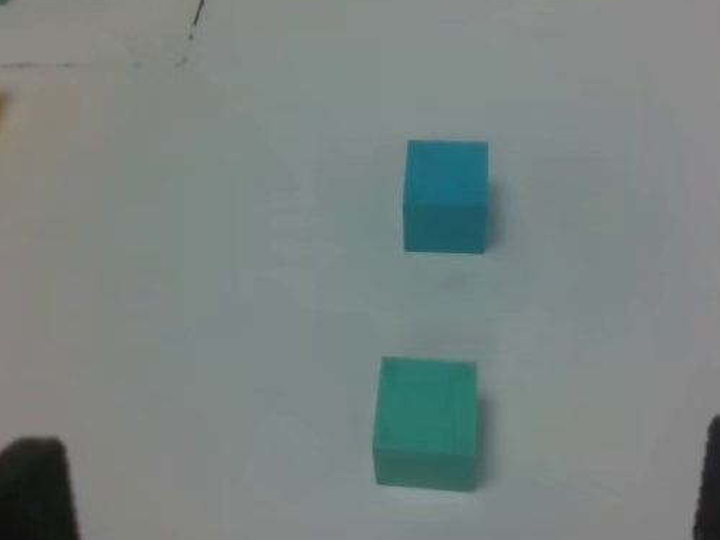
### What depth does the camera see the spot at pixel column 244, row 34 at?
Approx. 0.550 m.

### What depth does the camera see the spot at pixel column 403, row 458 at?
Approx. 0.347 m.

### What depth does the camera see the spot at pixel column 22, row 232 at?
Approx. 0.463 m.

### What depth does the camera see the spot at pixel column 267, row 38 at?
Approx. 0.546 m.

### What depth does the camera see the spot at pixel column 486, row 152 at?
Approx. 0.425 m.

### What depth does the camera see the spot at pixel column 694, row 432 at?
Approx. 0.375 m.

